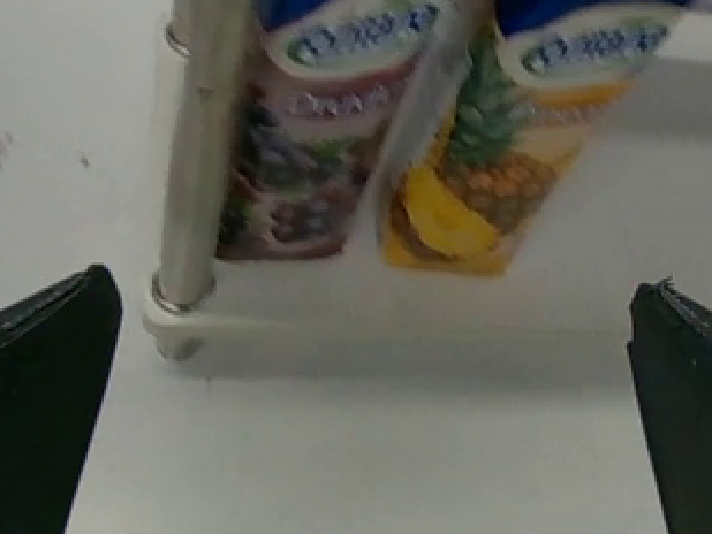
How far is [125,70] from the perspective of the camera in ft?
1.876

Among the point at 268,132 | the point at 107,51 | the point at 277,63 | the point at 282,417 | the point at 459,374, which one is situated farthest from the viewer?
the point at 107,51

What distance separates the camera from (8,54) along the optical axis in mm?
560

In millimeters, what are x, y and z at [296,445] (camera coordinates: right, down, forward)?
(-31, 93, 489)

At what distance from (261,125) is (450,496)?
24.7 cm

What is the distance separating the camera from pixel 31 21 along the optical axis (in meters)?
0.574

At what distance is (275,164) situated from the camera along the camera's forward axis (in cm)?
36.5

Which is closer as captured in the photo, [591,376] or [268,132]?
[268,132]

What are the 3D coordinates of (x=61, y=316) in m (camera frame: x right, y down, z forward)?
(-0.042, 0.007, 0.131)

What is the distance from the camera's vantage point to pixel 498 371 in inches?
20.91

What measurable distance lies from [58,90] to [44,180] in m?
0.065

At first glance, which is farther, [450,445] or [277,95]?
[450,445]

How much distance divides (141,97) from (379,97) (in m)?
0.280

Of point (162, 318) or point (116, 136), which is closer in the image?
point (162, 318)

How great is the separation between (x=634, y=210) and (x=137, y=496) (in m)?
0.315

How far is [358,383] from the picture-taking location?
51.1 centimetres

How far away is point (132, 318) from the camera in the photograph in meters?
0.501

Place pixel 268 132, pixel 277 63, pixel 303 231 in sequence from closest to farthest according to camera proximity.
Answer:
pixel 277 63 → pixel 268 132 → pixel 303 231

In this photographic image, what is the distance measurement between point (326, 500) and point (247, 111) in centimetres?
22.9

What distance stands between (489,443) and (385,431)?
6.0cm

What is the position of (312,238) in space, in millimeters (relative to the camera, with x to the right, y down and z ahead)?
(-20, -14, 432)

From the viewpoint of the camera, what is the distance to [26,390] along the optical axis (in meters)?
0.120

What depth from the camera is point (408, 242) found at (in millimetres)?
452
